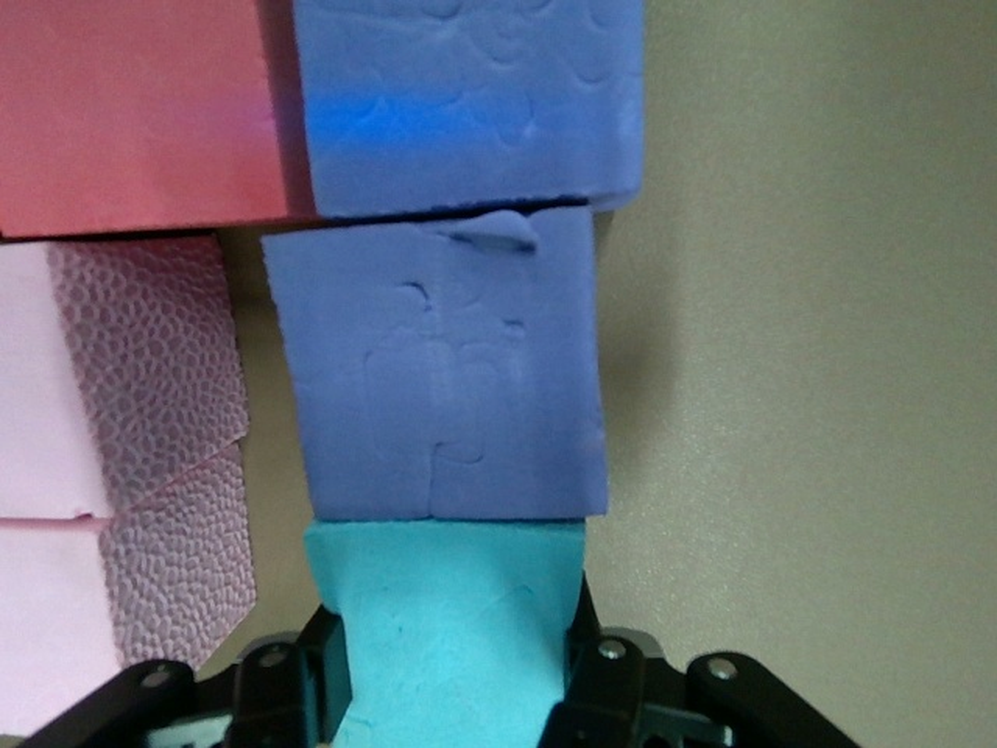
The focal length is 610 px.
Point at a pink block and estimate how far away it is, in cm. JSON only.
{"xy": [122, 390], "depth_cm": 13.5}
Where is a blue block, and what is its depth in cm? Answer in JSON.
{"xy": [444, 105], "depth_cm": 10.2}
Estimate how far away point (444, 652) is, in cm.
12.8
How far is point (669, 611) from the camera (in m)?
0.189
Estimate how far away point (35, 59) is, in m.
0.110
